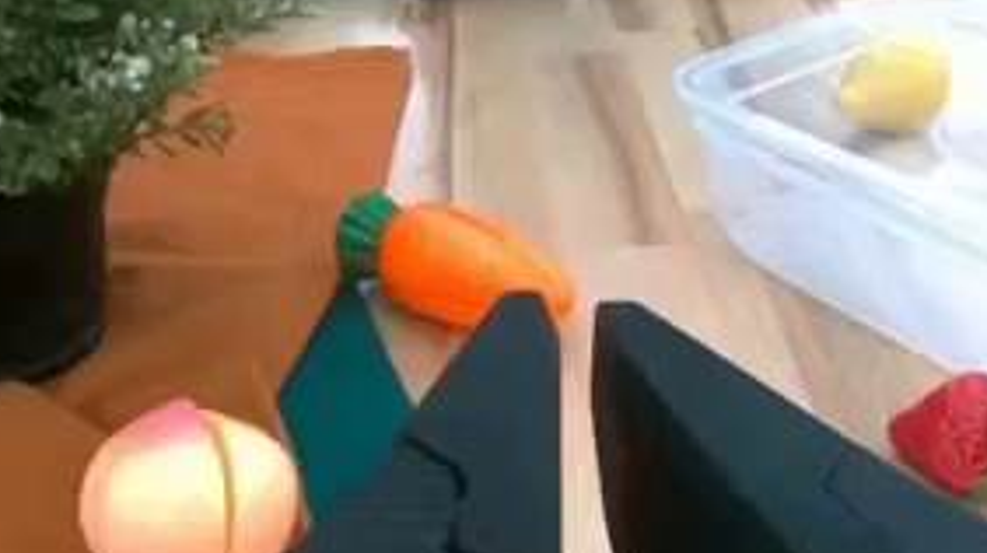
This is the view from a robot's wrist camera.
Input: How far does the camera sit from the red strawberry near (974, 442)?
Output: ~30.1 cm.
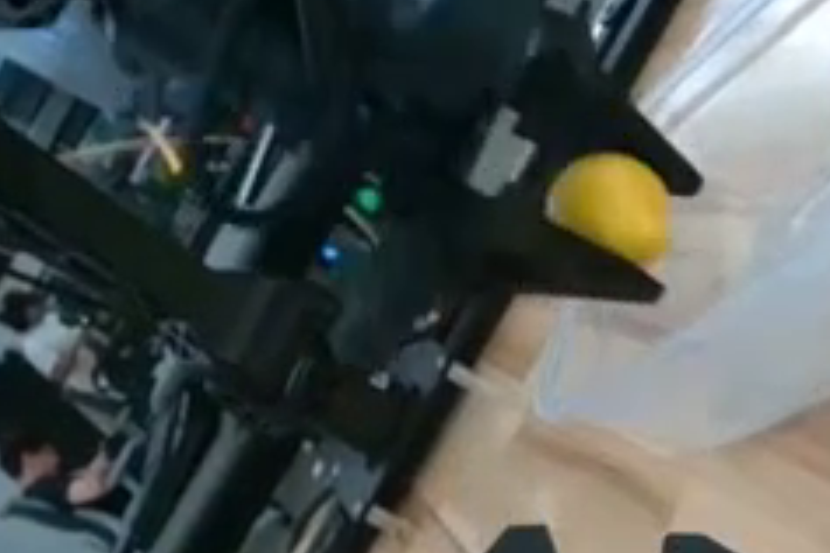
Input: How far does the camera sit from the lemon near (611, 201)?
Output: ~37.6 cm.
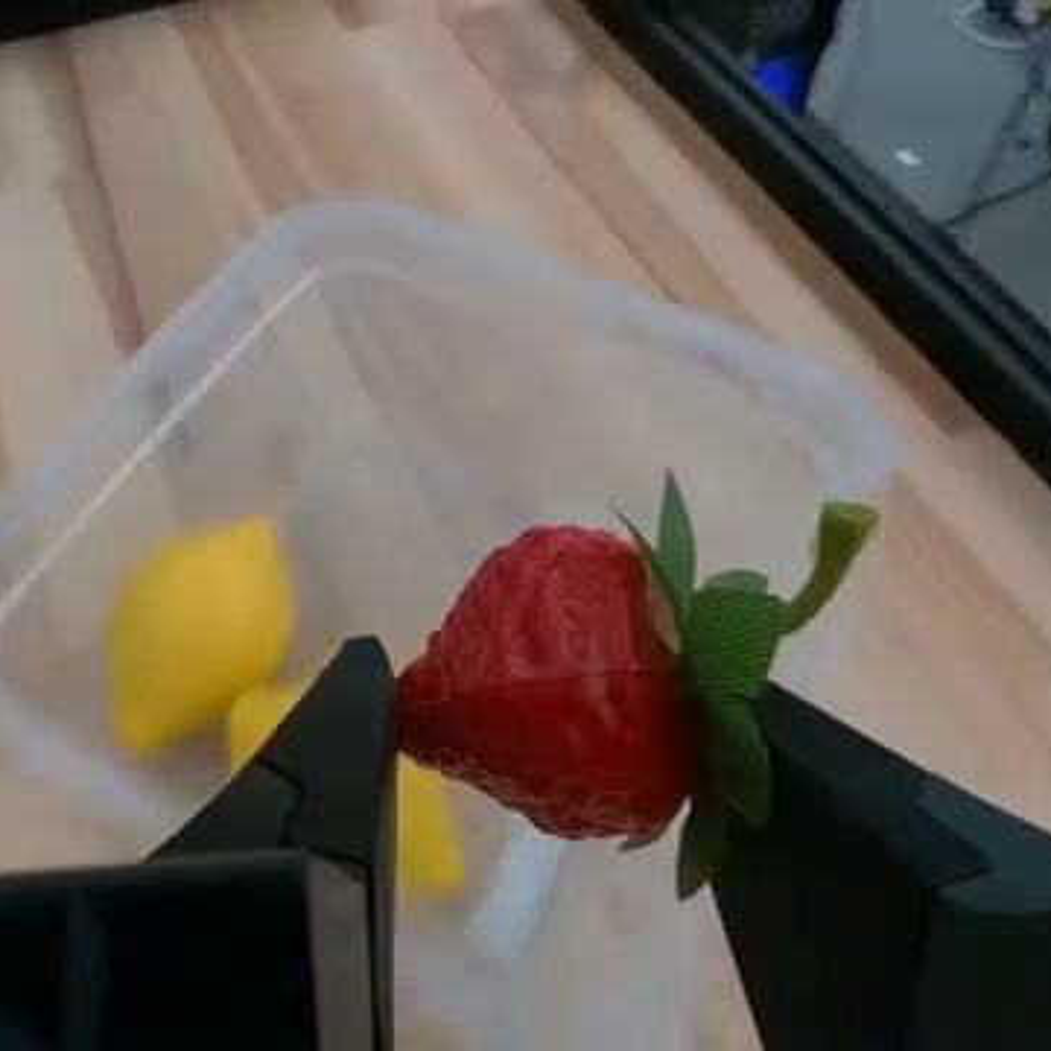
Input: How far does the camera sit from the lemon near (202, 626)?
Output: ~22.0 cm.
